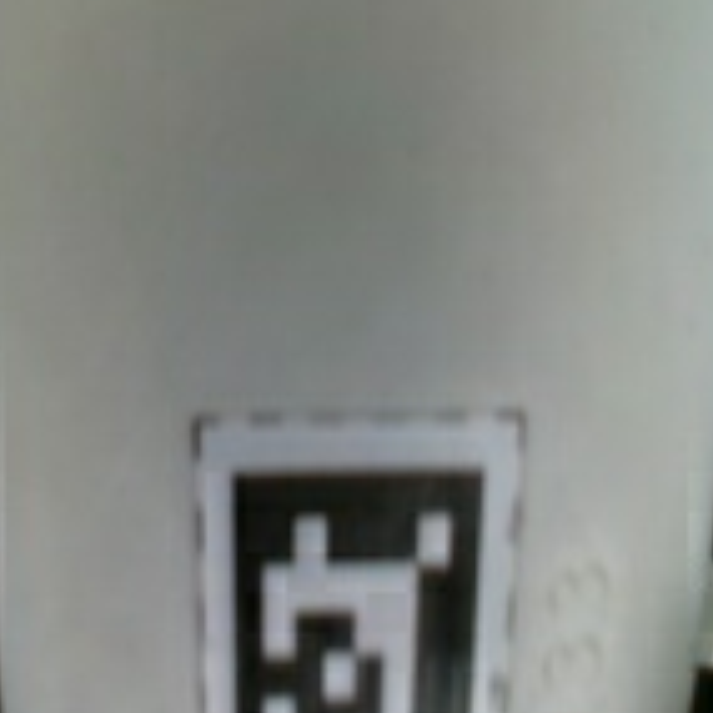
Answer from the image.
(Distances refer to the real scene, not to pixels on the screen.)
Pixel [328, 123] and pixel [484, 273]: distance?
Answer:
roughly 0.5 inches
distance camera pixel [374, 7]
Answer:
roughly 2.2 inches
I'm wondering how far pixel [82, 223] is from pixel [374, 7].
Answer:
roughly 0.9 inches
